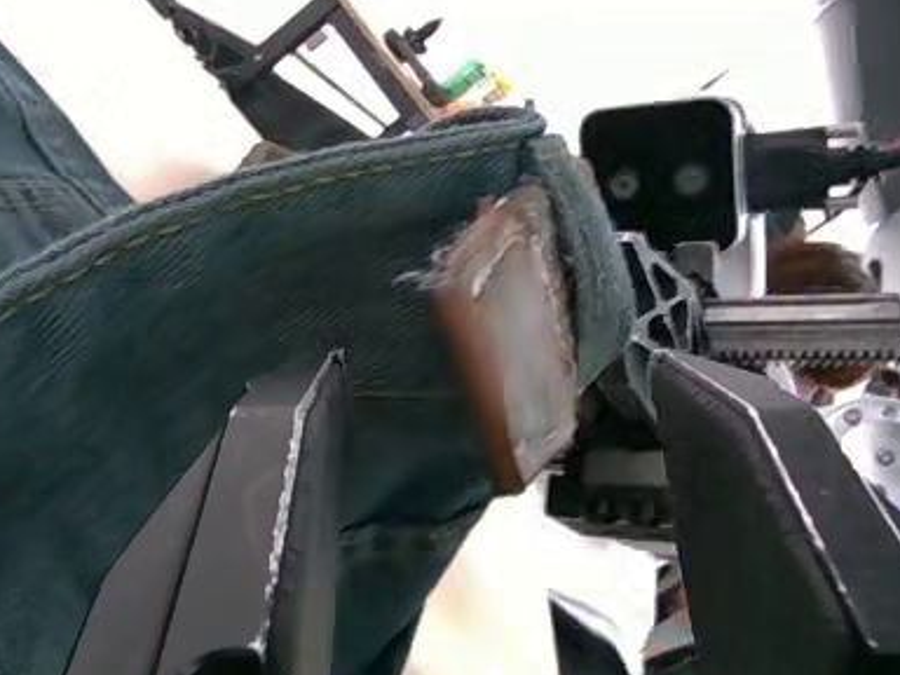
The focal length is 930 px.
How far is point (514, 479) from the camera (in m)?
0.107
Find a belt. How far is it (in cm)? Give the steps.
Location: (507, 336)
Edge pixels: (480, 212), (528, 485)
Apparent size = sqrt((528 - 480)^2 + (485 - 212)^2) = 277 px
Real size ≈ 3.2 cm
Depth = focal length * real size / apparent size = 930 * 3.2 / 277 = 10.7 cm
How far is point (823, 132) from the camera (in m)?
0.233
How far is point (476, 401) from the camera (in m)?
0.103
